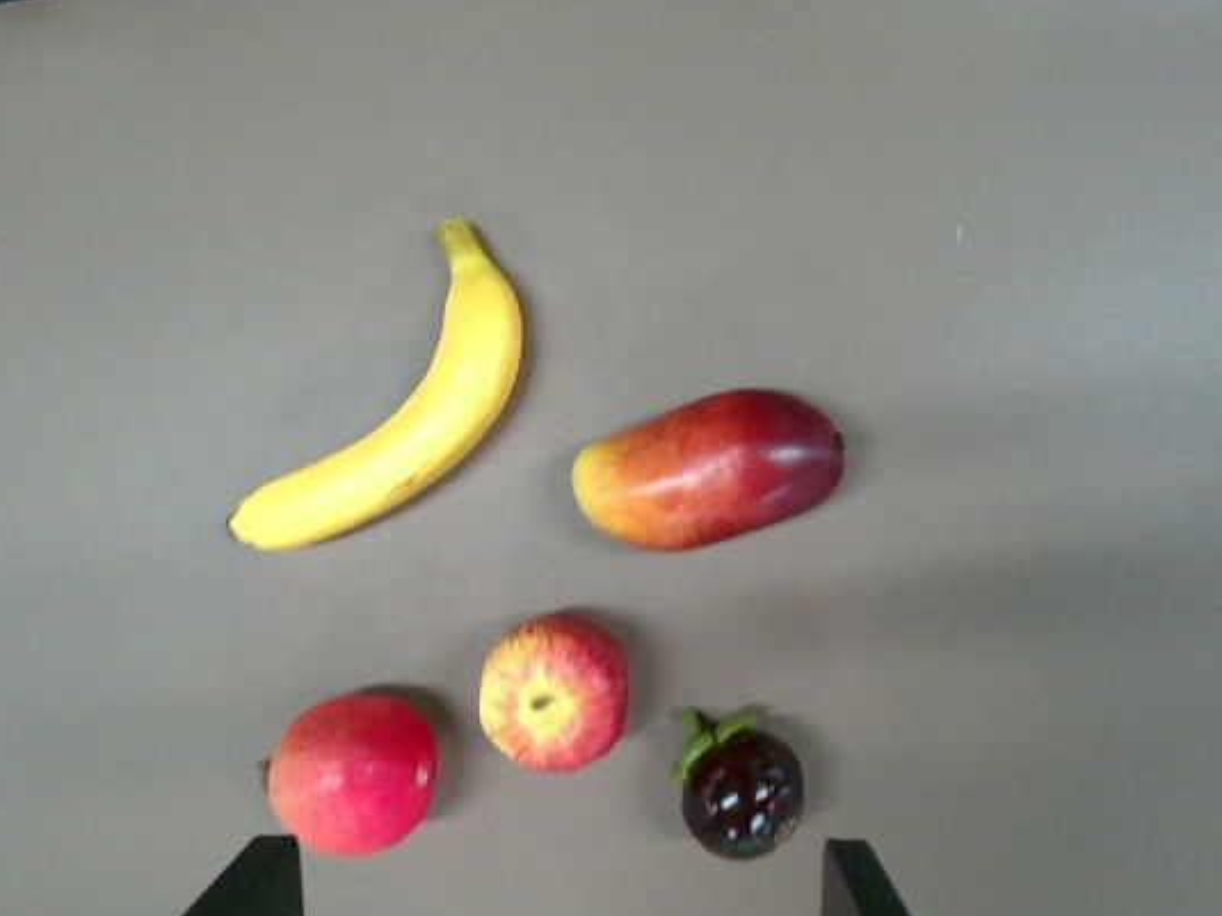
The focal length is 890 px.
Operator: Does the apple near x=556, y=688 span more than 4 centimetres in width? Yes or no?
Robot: Yes
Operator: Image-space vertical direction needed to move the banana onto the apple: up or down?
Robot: Down
